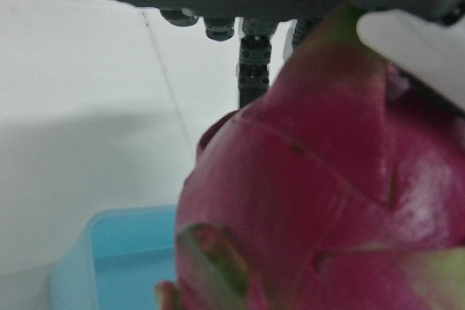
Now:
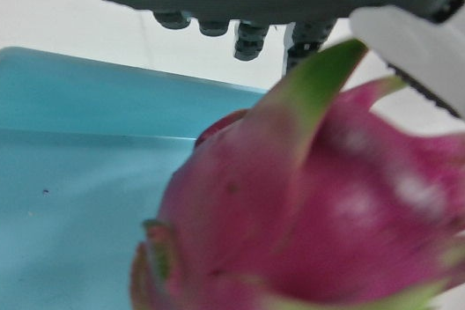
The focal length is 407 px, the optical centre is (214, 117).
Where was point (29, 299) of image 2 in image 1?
out of view
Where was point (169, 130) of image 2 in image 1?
hidden
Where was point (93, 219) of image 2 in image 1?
out of view
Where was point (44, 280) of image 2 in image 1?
out of view
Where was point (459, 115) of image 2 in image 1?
on the gripper
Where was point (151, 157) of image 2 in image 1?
hidden
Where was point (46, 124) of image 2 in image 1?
[117, 251]
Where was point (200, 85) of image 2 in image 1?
hidden
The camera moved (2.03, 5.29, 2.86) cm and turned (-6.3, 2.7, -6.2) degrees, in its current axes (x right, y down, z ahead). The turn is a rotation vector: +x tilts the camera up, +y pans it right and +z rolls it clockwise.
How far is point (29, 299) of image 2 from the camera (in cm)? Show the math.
Match in image 1: out of view, so can't triangulate
Depth ≈ 25.7 cm
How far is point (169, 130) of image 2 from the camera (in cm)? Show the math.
Match in image 1: hidden, so can't triangulate
Depth ≈ 34.5 cm
